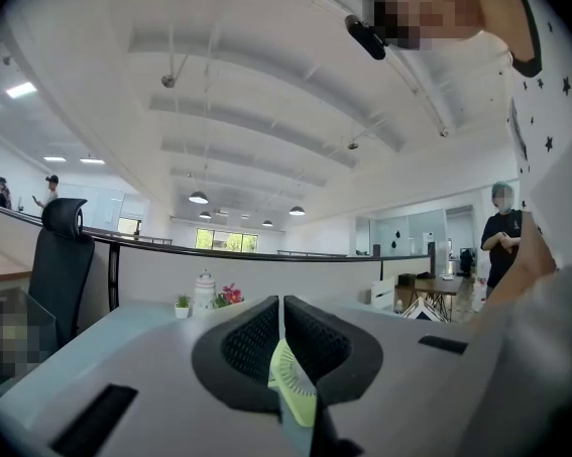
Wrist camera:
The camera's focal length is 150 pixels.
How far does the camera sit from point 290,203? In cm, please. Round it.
654 cm
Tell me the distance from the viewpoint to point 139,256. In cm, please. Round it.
50 cm
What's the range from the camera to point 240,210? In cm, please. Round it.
602 cm
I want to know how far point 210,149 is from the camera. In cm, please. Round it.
374 cm
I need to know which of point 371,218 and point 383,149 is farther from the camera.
point 371,218
